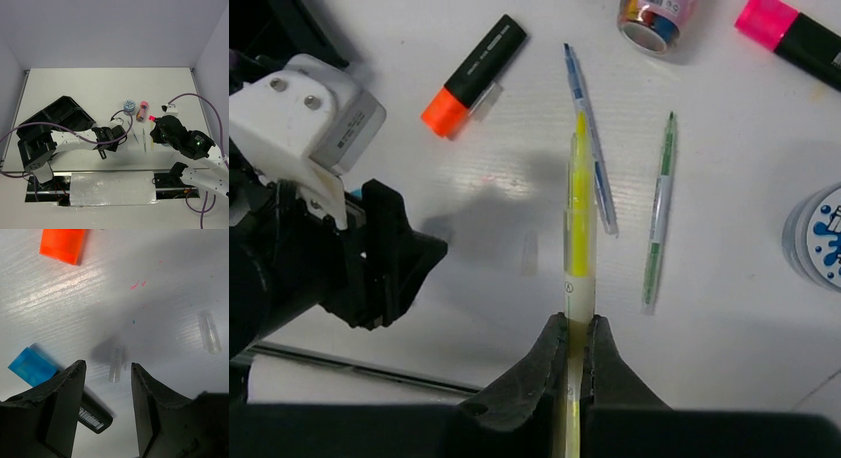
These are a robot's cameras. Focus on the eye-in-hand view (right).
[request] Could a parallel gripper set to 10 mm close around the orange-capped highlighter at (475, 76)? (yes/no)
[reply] no
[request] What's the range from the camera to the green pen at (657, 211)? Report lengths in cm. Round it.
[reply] 32 cm from the camera.
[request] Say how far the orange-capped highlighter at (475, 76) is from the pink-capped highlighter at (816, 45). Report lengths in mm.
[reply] I get 239 mm.
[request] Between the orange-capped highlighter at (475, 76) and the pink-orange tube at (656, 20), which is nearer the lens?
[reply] The closer one is the pink-orange tube.
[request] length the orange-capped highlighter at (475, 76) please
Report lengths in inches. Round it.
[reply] 4 in.
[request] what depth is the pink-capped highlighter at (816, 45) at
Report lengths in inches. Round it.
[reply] That's 11 in.
